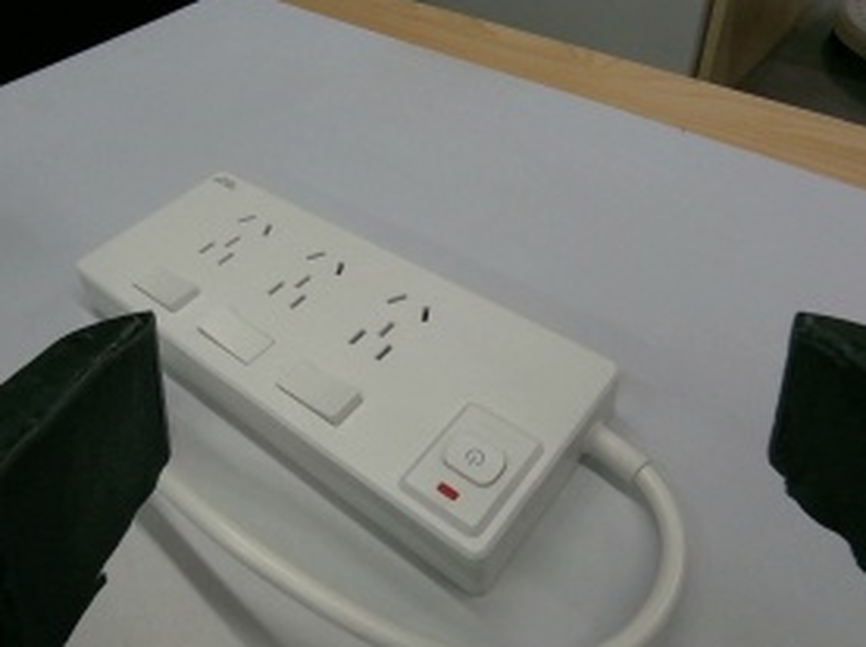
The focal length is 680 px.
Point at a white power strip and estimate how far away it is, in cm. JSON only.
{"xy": [423, 398], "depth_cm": 22.4}
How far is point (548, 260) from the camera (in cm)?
30.4
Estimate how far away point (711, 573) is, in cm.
20.1
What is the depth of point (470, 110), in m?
0.402
